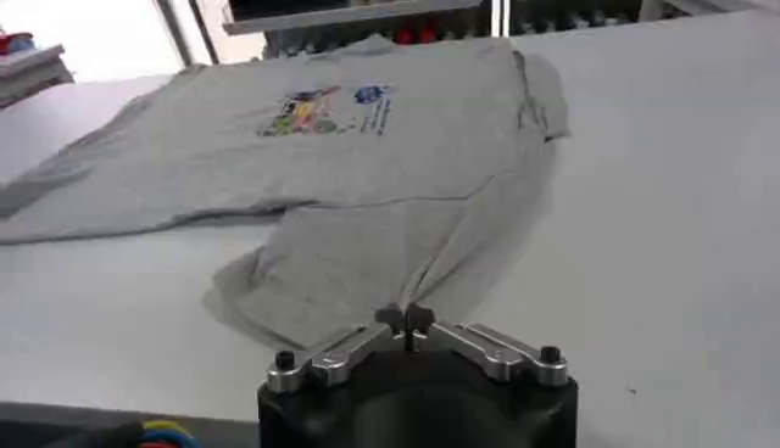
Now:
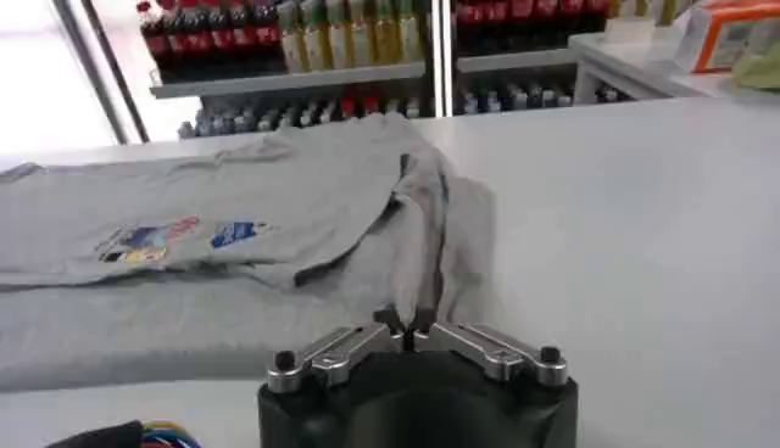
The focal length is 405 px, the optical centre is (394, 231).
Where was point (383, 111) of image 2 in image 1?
[440, 39]
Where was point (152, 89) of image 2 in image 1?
[225, 26]
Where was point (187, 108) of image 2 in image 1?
[253, 45]
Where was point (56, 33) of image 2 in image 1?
out of view
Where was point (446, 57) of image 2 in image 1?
out of view
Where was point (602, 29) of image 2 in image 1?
out of view
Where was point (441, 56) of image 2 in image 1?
out of view
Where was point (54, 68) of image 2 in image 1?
[134, 9]
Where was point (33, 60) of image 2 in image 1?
out of view
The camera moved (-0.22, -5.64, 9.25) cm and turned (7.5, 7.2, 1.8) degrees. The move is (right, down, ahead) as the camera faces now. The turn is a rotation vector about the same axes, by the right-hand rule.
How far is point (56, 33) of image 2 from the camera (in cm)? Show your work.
Match in image 1: out of view, so can't triangulate
Depth by eye ≈ 184.8 cm
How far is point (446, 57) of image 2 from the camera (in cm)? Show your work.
Match in image 1: out of view, so can't triangulate
Depth by eye ≈ 109.3 cm
